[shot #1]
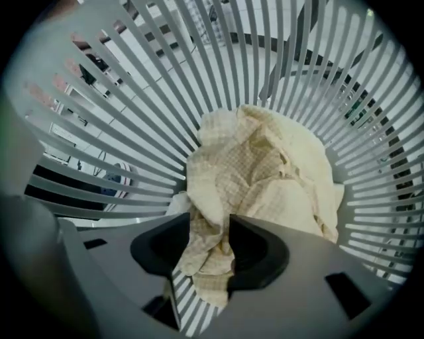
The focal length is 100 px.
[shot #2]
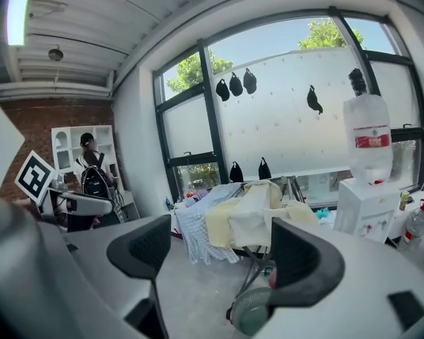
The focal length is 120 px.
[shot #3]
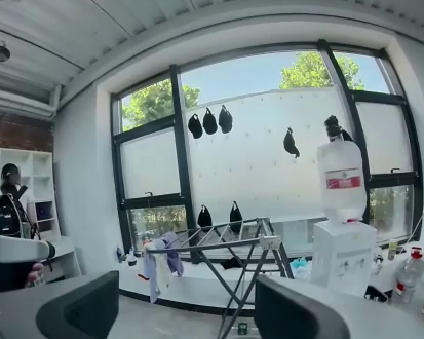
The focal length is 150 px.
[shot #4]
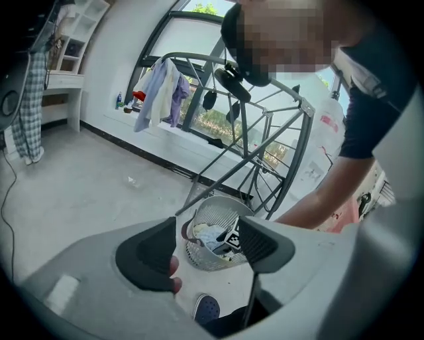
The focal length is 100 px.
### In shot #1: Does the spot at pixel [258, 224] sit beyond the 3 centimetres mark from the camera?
yes

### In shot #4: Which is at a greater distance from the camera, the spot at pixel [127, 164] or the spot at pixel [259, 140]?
the spot at pixel [259, 140]

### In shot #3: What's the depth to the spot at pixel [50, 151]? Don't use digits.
one hundred sixty-seven centimetres

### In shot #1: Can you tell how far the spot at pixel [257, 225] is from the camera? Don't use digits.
seven centimetres

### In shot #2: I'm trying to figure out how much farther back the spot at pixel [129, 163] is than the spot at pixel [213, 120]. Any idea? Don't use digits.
sixty-eight centimetres

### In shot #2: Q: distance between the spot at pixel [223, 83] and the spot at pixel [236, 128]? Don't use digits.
fifty-three centimetres

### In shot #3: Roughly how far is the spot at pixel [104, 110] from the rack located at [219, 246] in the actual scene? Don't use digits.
two hundred six centimetres

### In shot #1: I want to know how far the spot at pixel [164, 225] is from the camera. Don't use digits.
six centimetres

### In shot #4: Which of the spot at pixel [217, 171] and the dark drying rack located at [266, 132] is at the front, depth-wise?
the dark drying rack located at [266, 132]

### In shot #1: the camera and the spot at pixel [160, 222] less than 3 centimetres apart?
no

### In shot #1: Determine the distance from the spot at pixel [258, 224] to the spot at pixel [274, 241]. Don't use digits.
two centimetres

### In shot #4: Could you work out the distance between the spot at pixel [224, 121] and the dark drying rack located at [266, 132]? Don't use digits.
fifty-three centimetres

